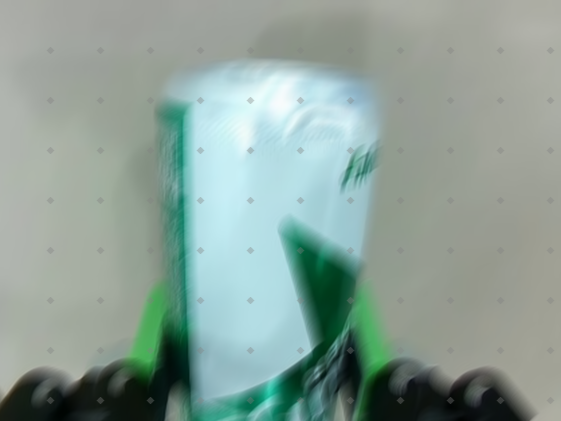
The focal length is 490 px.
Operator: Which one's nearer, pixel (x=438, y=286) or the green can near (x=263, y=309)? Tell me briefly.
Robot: Should be the green can near (x=263, y=309).
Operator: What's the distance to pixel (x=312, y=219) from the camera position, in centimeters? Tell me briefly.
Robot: About 10.1 centimetres from the camera.
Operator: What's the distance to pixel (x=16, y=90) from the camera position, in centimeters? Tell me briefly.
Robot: About 16.1 centimetres.
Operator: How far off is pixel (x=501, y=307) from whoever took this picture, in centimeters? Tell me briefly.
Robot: Its depth is about 21.5 centimetres.
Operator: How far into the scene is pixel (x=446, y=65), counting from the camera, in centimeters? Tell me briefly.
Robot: The depth is 17.4 centimetres.
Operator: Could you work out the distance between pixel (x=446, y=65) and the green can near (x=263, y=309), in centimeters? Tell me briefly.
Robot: I get 12.4 centimetres.
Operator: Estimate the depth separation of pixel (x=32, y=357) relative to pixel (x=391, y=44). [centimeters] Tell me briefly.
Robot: About 3.1 centimetres further away.
